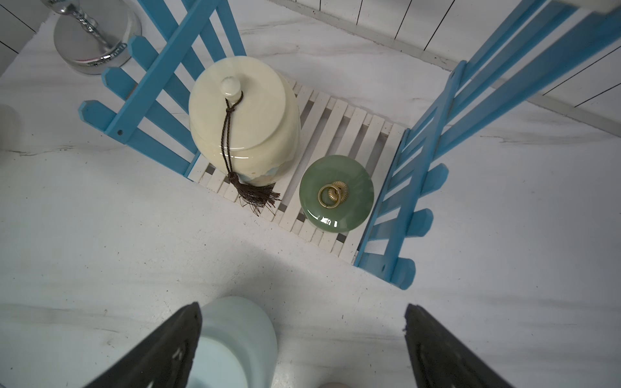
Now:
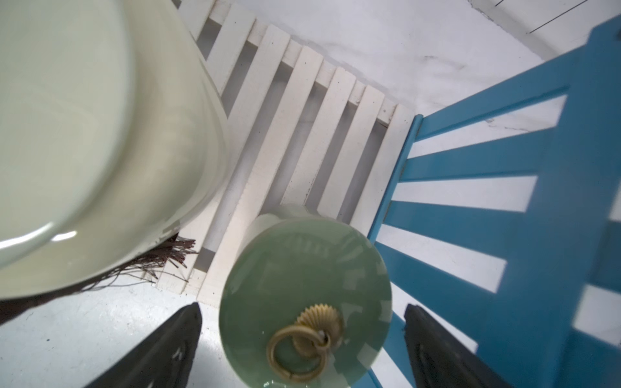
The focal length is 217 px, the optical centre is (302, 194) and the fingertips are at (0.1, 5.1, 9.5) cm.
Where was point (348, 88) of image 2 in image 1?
[362, 117]
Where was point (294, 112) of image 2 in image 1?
[332, 130]
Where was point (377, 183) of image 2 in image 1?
[382, 167]
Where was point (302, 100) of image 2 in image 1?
[336, 125]
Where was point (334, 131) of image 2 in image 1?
[354, 140]
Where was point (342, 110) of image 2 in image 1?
[359, 129]
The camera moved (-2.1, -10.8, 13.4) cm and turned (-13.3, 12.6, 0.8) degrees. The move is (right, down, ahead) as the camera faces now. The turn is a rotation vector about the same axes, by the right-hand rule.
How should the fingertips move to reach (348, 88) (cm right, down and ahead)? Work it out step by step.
In image 1: (362, 117)
Lens distortion: small
Corrected for the turn = (362, 117) rotated by (13.3, -12.6, -0.8) degrees = (315, 58)
Disparity in x = 315 - 348 = -33 px
Pixels from centre = 315 - 302 = 13 px
Depth = (focal length · move right - pixels from centre · move ahead) / disparity = (217 · (-2.1) - 13 · 13.4) / (-33) = (-455.7 - 174.2) / (-33) = -629.9 / (-33) = 19.1 cm
Right of the camera ≈ 4.1 cm
Down from the camera ≈ -8.7 cm
Offset = (right, down, depth) - fingertips = (4.1, -8.7, 19.1) - (0.1, 5.1, 9.5) = (4.0, -13.8, 9.6) cm
Between the fingers? no
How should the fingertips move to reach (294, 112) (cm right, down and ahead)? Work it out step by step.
In image 1: (332, 130)
Lens distortion: small, but non-square pixels can throw off triangulation
Depth by eye ≈ 18.0 cm
Right of the camera ≈ -0.7 cm
Down from the camera ≈ -6.4 cm
Offset = (right, down, depth) - fingertips = (-0.7, -6.4, 18.0) - (0.1, 5.1, 9.5) = (-0.8, -11.5, 8.5) cm
Between the fingers? no
